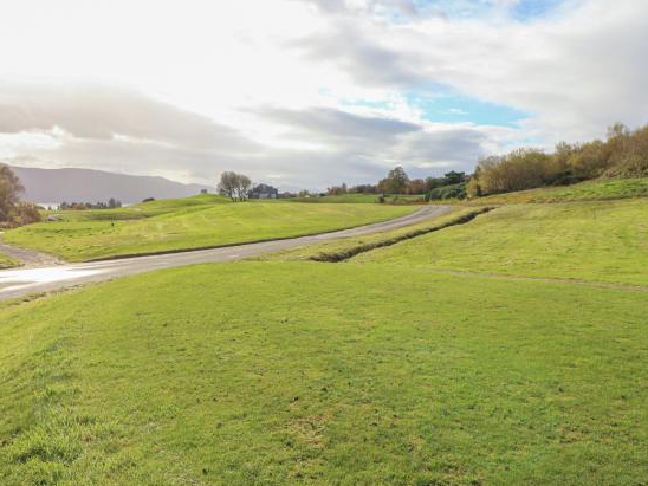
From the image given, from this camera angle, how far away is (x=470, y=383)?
8336 mm

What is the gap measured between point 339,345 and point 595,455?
5.49 meters

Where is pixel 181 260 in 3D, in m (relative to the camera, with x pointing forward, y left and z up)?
(32.85, 12.23, -1.52)

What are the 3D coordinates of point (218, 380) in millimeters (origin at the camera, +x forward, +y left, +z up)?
(8267, 2262, -2905)

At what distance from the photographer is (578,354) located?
10.0m

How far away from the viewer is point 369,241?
133 feet

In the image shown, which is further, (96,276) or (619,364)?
(96,276)

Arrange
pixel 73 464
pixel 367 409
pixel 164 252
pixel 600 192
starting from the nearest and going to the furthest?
pixel 73 464 → pixel 367 409 → pixel 164 252 → pixel 600 192

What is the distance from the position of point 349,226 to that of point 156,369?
53770 millimetres

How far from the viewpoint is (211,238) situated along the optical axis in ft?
155

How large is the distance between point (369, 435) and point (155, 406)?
3953mm

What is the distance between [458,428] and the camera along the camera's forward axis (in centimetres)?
679

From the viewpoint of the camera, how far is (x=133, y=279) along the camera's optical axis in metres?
21.3

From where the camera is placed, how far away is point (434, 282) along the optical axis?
19.0 m

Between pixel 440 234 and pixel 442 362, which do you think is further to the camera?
pixel 440 234

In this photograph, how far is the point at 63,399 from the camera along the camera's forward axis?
7.45 meters

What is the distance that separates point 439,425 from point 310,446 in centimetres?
225

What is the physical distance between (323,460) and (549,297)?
43.2 feet

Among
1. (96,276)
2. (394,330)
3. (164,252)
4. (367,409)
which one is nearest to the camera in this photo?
(367,409)

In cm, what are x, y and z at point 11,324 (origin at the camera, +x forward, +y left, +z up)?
(1424, 1191, -311)

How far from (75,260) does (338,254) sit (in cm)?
2551

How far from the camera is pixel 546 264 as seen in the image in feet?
89.9

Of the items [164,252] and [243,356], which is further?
[164,252]
